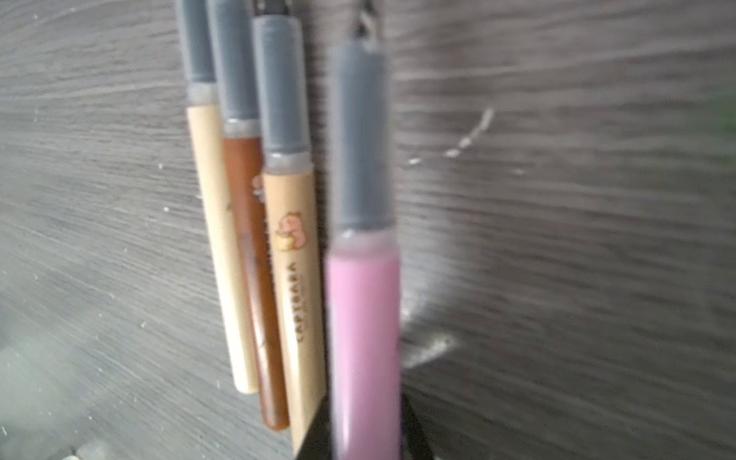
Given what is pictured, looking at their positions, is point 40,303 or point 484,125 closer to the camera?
point 484,125

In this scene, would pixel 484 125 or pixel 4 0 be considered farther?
pixel 4 0

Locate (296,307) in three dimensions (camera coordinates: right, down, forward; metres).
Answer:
(-0.018, 0.018, 0.101)

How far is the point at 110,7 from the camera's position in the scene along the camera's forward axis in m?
0.122

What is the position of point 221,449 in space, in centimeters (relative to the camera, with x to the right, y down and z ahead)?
(-5.7, 7.8, 15.9)

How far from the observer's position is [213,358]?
0.144 meters

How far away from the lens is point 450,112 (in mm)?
71

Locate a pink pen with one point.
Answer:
(363, 297)

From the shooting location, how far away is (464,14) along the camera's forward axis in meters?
0.064

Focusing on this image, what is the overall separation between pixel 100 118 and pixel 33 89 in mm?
60

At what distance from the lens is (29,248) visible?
230 millimetres

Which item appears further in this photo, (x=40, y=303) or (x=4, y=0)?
(x=40, y=303)

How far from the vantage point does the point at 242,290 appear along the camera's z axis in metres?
0.111

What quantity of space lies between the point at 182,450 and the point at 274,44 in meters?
0.171

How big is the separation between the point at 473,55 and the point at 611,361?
0.056 m

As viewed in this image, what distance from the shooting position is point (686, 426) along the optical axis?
0.218 feet

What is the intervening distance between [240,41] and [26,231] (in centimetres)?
22.2

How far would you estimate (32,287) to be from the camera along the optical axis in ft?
0.802
